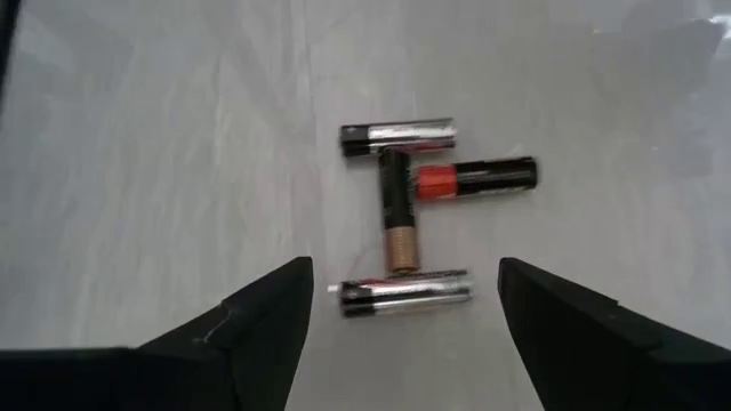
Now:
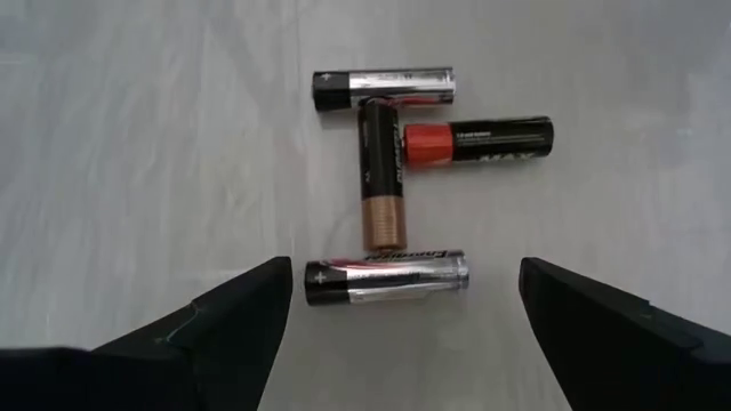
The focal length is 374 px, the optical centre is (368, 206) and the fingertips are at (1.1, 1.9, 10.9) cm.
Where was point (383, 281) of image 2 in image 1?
[402, 296]
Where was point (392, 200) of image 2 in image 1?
[408, 230]
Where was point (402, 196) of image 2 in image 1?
[415, 227]
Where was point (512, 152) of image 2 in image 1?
[505, 187]
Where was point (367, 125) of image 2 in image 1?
[386, 168]
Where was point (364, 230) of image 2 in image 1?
[386, 254]
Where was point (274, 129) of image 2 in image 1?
[308, 172]
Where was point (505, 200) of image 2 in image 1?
[501, 226]
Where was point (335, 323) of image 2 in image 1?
[361, 333]
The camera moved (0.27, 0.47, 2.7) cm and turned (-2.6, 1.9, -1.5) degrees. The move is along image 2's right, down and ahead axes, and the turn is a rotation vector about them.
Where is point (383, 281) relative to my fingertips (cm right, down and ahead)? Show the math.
Match in image 1: (402, 296)
Lens distortion: small
With the camera's turn undone = (402, 296) rotated by (2.6, -1.9, 1.5) degrees = (387, 279)
Shift in x = 387 - 383 = 4 px, too small to triangulate
Estimated depth ≈ 10.9 cm
Right of the camera = (x - centre x) * depth / focal length = (383 - 368) * 10.9 / 374 = 0.4 cm
Down from the camera = (y - centre y) * depth / focal length = (281 - 206) * 10.9 / 374 = 2.2 cm
From the fingertips = (right, down, depth) - fingertips = (0.4, 2.2, 10.9) - (1.1, 1.9, 10.9) = (-0.7, 0.3, 0.0) cm
Would the fingertips close on that exact spot? yes
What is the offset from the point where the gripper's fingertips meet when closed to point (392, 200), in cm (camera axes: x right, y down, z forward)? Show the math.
Match in image 1: (408, 230)
Lens distortion: small
With the camera's turn undone = (408, 230) rotated by (2.6, -1.9, 1.5) degrees = (395, 214)
Shift in y = 214 - 200 = 14 px
Pixels from centre = 214 - 206 = 8 px
Depth = (focal length * move down - pixels from centre * move ahead) / shift = (374 * 0.47 - 8 * 2.7) / 14 = (175.78 - 21.6) / 14 = 154.18 / 14 = 11.0 cm
Right of the camera = (x - centre x) * depth / focal length = (392 - 368) * 11.0 / 374 = 0.7 cm
Down from the camera = (y - centre y) * depth / focal length = (200 - 206) * 11.0 / 374 = -0.2 cm
From the fingertips = (right, down, depth) - fingertips = (0.7, -0.2, 11.0) - (1.1, 1.9, 10.9) = (-0.4, -2.1, 0.1) cm
Would the fingertips close on that exact spot? no
